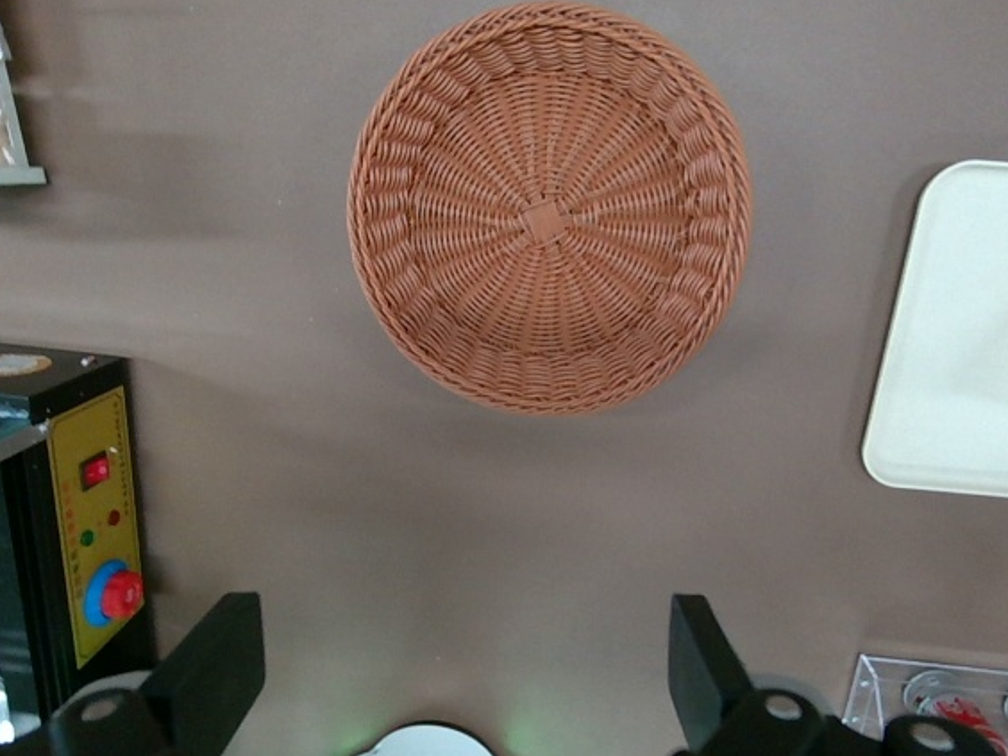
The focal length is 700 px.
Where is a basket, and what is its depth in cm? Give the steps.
Position in the image: (547, 193)
Endpoints: (549, 2), (549, 413)
Apparent span = 413 − 2 = 411 px
True span ≈ 28.7 cm
Distance = focal length × true span ÷ apparent span = 700 × 28.7 ÷ 411 = 48.9 cm
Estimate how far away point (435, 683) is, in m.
0.69
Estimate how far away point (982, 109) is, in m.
0.50
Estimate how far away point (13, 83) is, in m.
0.56
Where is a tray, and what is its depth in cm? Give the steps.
Position in the image: (960, 422)
Endpoints: (975, 494), (997, 162)
Apparent span = √((997 − 975)² + (494 − 162)²) = 333 px
True span ≈ 27.0 cm
Distance = focal length × true span ÷ apparent span = 700 × 27.0 ÷ 333 = 56.8 cm
